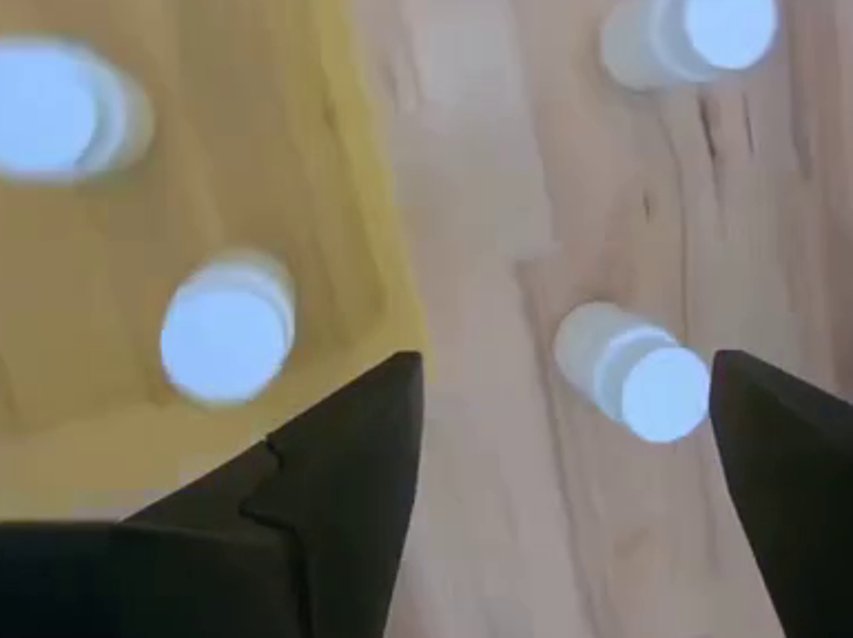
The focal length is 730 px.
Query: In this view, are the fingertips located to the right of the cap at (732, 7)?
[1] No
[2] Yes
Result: 1
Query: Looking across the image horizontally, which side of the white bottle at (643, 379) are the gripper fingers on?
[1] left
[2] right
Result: 1
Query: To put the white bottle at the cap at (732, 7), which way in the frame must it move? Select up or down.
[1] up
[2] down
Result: 1
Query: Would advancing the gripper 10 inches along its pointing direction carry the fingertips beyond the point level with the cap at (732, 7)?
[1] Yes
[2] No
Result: 1
